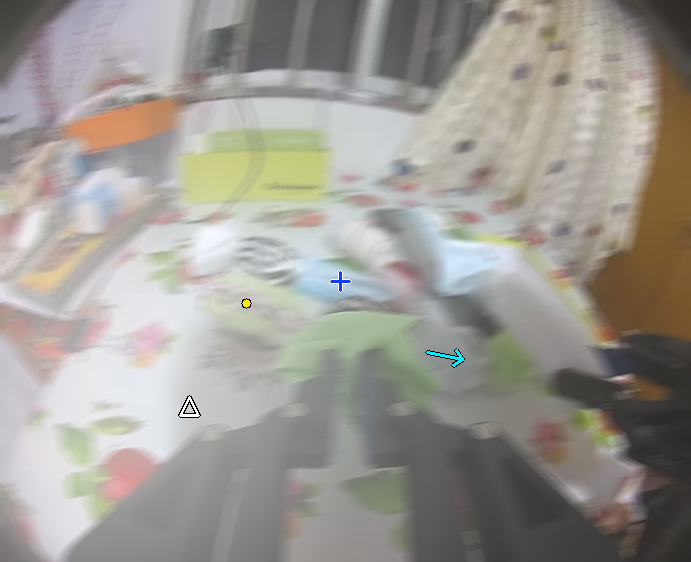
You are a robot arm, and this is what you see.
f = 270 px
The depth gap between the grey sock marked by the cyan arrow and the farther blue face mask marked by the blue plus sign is 3.8 centimeters.
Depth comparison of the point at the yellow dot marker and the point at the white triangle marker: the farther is the point at the yellow dot marker.
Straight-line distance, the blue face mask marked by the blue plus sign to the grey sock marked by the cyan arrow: 12.2 centimeters.
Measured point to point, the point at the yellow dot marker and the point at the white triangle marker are 9.7 centimeters apart.
